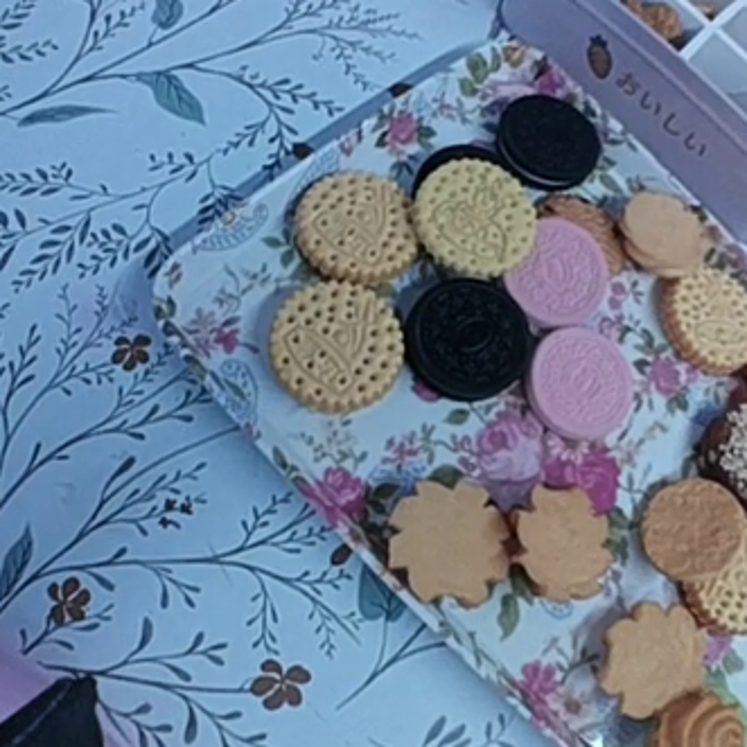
1. If a crop mistakenly cut the part of the floral tray at (535, 646) out of the photo, which half was removed, right or left?
right
2. For a narrow frame that holds only half the photo, right or left, which half should go in so the brown cookie at (655, 646) is excluded?
left
3. To centre the brown cookie at (655, 646) in the photo, should the brown cookie at (655, 646) be slid right or left, as seen from the camera?
left
